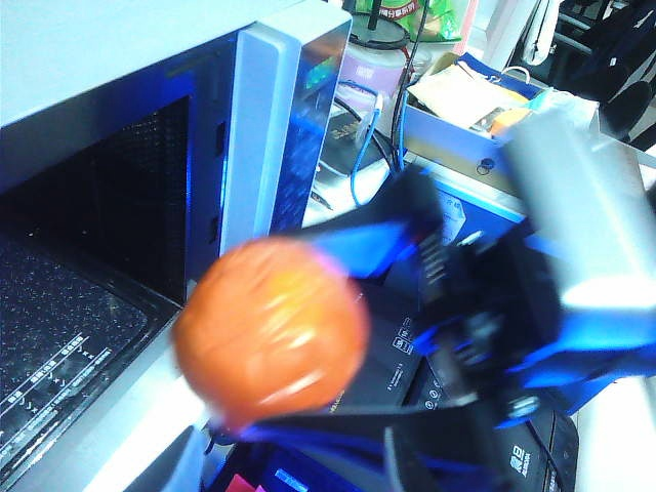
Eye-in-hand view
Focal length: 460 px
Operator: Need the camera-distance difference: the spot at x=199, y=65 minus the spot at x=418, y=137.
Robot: -46.9 cm.
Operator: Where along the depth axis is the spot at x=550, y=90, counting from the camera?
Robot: 82.1 cm.
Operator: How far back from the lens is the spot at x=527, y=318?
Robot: 18.2 cm.
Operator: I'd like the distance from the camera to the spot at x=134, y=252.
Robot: 35.5 cm.
